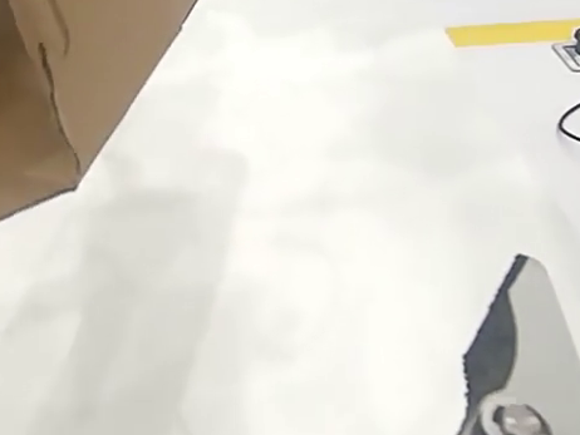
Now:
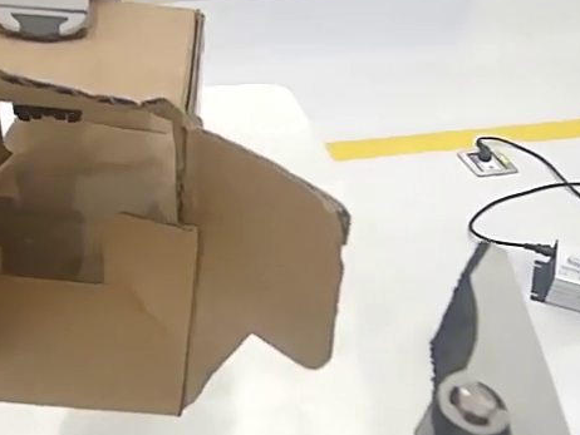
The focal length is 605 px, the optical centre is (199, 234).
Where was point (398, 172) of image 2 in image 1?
[482, 64]
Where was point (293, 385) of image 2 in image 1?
[387, 244]
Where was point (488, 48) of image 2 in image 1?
out of view
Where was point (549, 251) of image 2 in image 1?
out of view
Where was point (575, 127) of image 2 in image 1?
out of view
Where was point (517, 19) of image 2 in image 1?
out of view
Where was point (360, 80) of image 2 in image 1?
out of view
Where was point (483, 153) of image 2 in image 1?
out of view
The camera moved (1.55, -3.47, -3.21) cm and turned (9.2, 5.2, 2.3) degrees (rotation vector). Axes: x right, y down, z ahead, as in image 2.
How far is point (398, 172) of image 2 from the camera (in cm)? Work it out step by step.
In image 1: (482, 64)
Lens distortion: too large to triangulate
Depth by eye ≈ 163.4 cm
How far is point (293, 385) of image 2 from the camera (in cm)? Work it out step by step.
In image 1: (387, 244)
Lens distortion: small
Corrected for the turn = (387, 244) rotated by (-9.2, -5.2, -2.3) degrees = (333, 334)
Shift in y = 334 - 385 = -51 px
Pixels from centre = 334 - 234 = 100 px
Depth = (focal length * move down - pixels from centre * move ahead) / shift = (605 * (-3.47) - 100 * (-3.21)) / (-51) = (-2099.35 - (-321)) / (-51) = -1778.35 / (-51) = 34.9 cm
